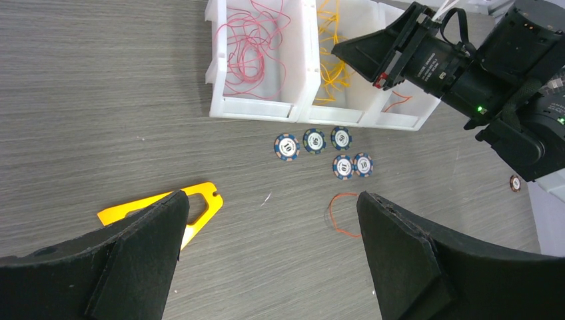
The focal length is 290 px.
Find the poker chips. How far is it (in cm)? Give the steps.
Pixel: (320, 150)
Edge pixels: (302, 141), (324, 141)
Span in the image = 324 - 302 = 22 px
True span: about 3.6 cm
Distance from the camera = focal length * true span / span in the image = 290 * 3.6 / 22 = 47.5 cm
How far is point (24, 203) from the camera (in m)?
0.29
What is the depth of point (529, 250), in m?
0.67
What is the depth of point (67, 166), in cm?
31.2
